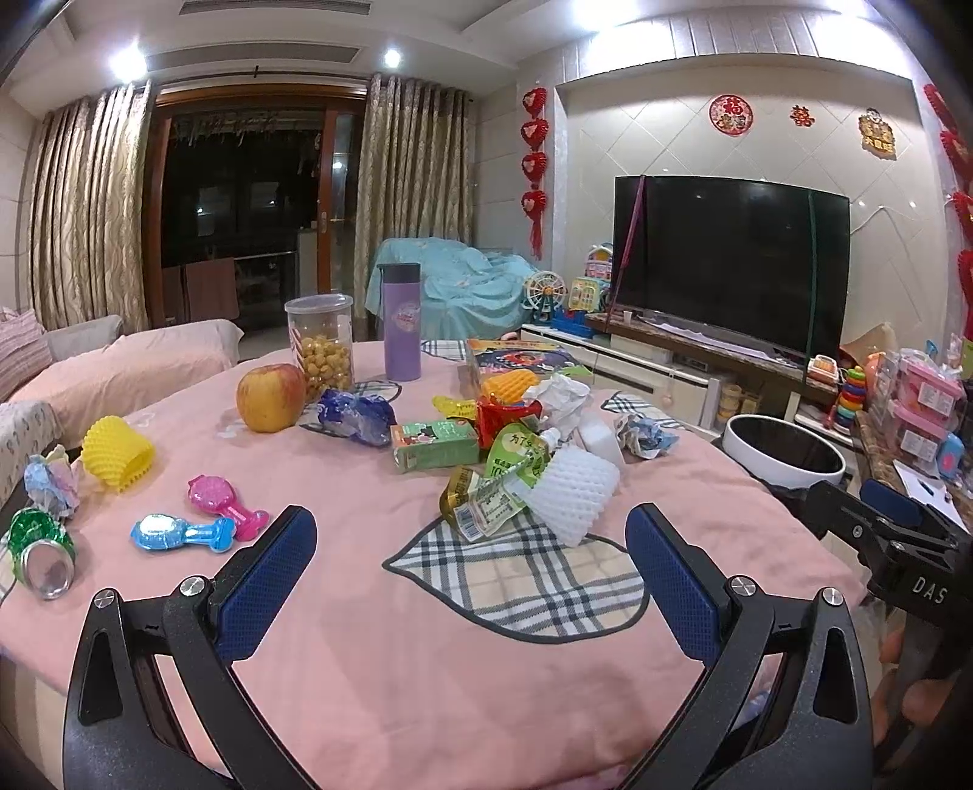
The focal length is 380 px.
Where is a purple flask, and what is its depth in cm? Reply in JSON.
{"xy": [400, 322], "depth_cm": 58.7}
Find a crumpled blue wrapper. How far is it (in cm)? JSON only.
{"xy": [645, 435], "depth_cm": 40.6}
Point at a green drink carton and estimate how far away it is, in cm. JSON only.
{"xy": [435, 445], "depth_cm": 36.3}
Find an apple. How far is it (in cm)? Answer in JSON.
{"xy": [269, 398], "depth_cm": 39.7}
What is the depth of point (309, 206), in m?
2.972
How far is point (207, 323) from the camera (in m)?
1.656
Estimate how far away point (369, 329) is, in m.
2.645
